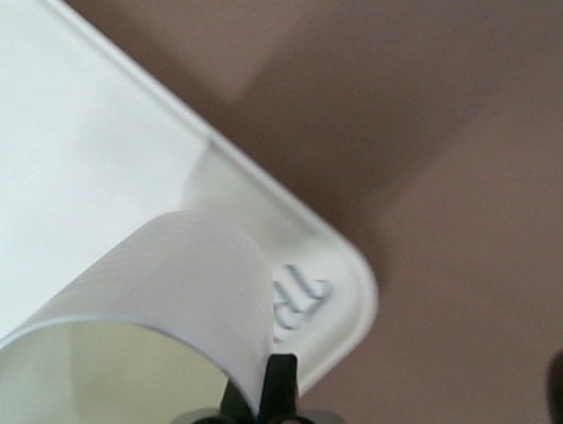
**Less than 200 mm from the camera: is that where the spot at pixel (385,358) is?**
No

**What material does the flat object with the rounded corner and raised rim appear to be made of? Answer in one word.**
Plastic

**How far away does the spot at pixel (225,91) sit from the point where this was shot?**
About 224 mm

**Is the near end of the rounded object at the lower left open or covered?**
Open

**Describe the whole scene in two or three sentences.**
A pale, hollow, cup-like object is in the lower left, next to dark gripper parts at the bottom edge. Behind it is a white tray-like object with a rounded corner and some partly hidden grey lettering. Both are seen against a plain brown surface with soft shadows across it.

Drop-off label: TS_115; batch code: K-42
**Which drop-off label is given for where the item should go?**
TS_115

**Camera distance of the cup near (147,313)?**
About 123 mm

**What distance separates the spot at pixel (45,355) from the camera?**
About 155 mm

